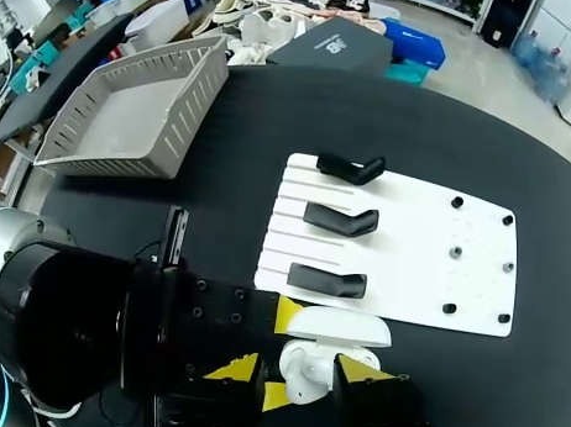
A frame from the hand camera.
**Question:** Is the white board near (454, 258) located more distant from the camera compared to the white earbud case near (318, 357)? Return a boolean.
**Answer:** True

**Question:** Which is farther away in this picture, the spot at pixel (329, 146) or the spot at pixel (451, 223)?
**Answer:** The spot at pixel (329, 146).

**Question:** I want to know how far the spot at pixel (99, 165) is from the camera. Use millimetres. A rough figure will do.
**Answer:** 295 mm.

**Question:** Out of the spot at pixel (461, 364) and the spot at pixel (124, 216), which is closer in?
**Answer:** The spot at pixel (461, 364).

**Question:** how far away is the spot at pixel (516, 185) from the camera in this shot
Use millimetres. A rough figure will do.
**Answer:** 265 mm.

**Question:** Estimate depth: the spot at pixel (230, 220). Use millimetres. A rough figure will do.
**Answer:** 289 mm.

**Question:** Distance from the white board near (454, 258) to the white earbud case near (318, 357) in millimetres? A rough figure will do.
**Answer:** 209 mm.

